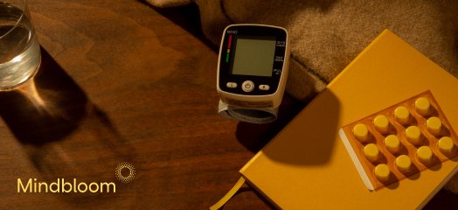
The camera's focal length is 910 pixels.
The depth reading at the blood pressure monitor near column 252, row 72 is 894 millimeters.
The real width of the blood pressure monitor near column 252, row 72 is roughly 69 millimeters.
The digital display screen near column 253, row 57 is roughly 40 millimeters across.
